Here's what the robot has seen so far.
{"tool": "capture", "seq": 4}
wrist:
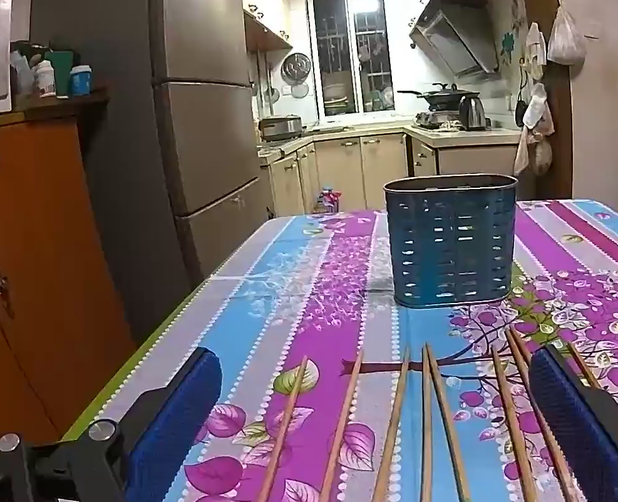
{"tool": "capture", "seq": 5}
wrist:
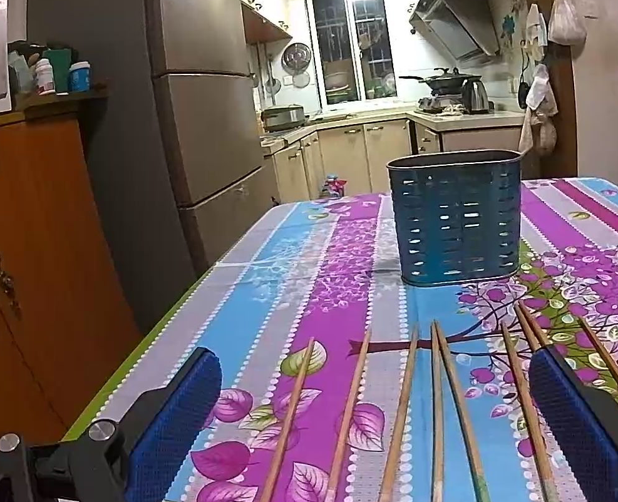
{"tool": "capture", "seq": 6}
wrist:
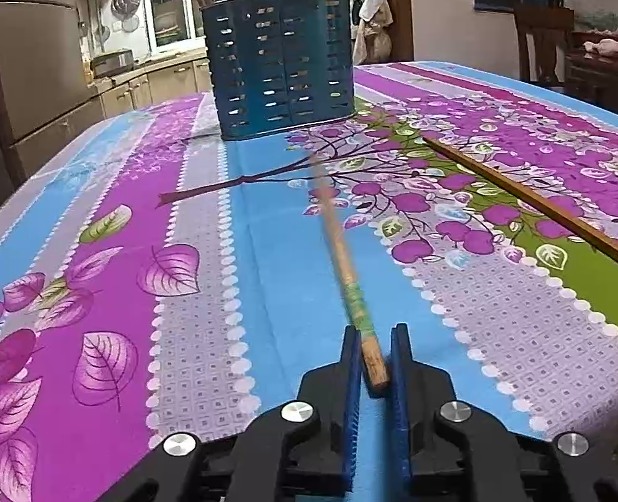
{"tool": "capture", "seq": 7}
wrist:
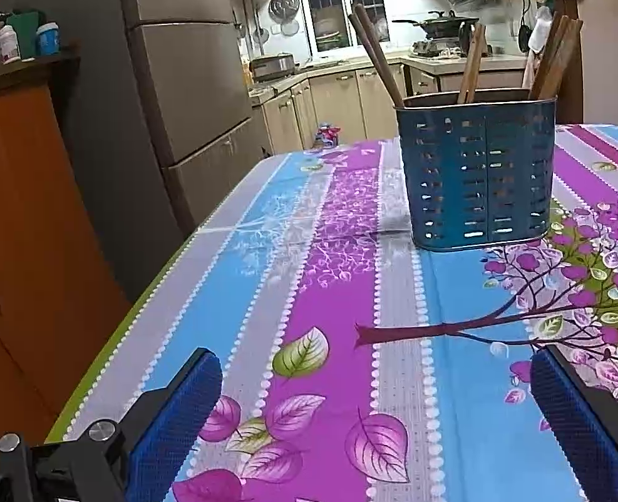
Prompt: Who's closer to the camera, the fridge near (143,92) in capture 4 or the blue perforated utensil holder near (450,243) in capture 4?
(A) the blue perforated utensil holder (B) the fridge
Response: A

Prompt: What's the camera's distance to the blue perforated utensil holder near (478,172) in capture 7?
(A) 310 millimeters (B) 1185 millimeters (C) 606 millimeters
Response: A

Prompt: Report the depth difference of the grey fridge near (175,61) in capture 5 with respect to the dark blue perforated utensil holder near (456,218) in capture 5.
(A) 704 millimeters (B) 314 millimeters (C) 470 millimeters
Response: C

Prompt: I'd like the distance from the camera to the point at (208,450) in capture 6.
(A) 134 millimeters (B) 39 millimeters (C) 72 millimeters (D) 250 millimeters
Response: C

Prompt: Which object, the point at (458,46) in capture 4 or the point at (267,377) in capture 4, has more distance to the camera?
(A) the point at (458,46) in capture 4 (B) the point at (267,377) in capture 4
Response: A

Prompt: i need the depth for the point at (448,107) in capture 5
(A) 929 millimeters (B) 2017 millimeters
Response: B

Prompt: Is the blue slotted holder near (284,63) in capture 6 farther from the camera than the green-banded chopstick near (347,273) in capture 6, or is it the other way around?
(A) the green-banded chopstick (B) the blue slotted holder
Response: B

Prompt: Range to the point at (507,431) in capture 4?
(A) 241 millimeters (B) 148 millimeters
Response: A

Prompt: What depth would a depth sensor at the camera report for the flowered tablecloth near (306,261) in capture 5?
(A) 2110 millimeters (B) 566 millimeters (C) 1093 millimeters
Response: B

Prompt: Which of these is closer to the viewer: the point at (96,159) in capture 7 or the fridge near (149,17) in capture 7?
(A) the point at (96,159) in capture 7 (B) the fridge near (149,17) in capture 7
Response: B

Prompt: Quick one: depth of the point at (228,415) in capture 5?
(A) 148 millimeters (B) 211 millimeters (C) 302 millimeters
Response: C

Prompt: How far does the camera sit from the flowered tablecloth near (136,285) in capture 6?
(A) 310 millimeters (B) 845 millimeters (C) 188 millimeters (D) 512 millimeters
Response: C

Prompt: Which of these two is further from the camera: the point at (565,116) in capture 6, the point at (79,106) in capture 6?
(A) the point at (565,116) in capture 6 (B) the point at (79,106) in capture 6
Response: B

